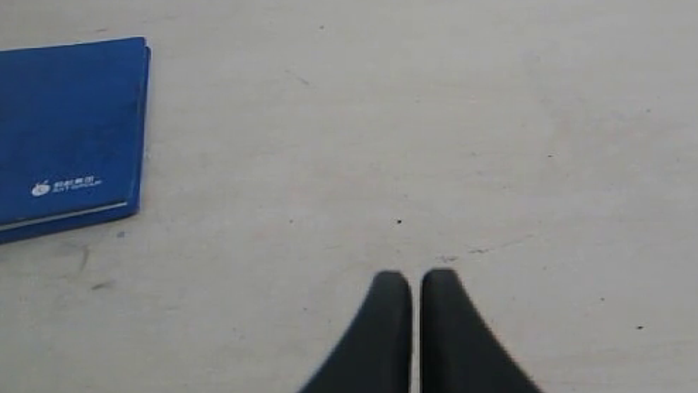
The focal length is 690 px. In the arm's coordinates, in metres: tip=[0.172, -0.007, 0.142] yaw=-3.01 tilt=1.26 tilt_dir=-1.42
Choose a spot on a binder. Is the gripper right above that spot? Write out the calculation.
Binder: pixel (57, 140)
Where the gripper would land: below the picture
Gap right in the picture ~ -0.219 m
Gap up in the picture ~ 0.248 m
Picture right, in the arm's axes = (cos(yaw), sin(yaw)) = (cos(-3.01), sin(-3.01)) = (-0.991, -0.131)
Picture up, in the arm's axes = (-sin(yaw), cos(yaw)) = (0.131, -0.991)
Move = gap right * picture right + gap up * picture up = -0.219 * (-0.991, -0.131) + 0.248 * (0.131, -0.991) = (0.250, -0.217) m
Target = tip + move = (0.172, -0.007) + (0.250, -0.217) = (0.422, -0.224) m
Length of the move = sqrt(0.250**2 + (-0.217)**2) = 0.331 m
Lined up (within 0.02 m)? 0.331 >= 0.02, so no
